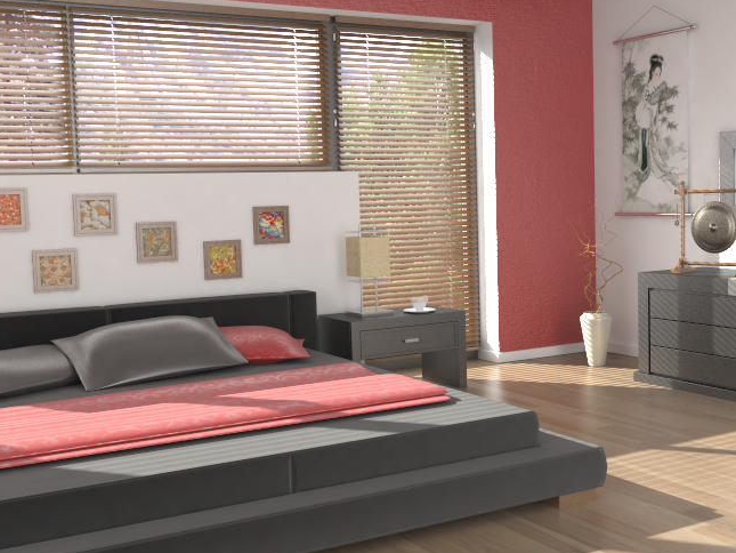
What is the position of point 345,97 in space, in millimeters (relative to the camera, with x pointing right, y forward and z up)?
(-130, 5896, 1036)

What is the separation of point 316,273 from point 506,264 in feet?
4.43

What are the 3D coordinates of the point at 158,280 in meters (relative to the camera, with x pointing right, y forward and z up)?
(-1.05, 5.18, -0.02)

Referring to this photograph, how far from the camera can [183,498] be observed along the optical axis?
289 centimetres

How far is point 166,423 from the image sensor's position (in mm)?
3277

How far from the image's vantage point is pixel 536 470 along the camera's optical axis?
3283 millimetres

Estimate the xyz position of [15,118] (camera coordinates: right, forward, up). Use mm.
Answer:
(-1736, 5143, 781)

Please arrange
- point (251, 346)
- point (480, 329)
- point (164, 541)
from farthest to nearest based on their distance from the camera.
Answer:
point (480, 329) → point (251, 346) → point (164, 541)

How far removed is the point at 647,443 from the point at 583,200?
2.69 metres

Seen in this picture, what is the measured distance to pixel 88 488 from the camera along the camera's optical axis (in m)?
2.77

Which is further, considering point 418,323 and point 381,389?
point 418,323

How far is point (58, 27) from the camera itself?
5168 mm

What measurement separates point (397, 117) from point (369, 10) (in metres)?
0.66

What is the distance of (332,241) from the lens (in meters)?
5.61

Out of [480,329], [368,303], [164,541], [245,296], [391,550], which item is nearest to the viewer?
[164,541]

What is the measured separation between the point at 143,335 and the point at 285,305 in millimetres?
1043

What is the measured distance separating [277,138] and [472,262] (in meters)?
1.51

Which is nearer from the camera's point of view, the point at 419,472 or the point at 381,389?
the point at 419,472

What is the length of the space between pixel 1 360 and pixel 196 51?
2.09 metres

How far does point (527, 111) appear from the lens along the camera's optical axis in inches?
248

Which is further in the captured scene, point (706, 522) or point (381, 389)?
point (381, 389)

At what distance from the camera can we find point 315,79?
232 inches

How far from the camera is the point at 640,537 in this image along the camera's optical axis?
3.05 meters
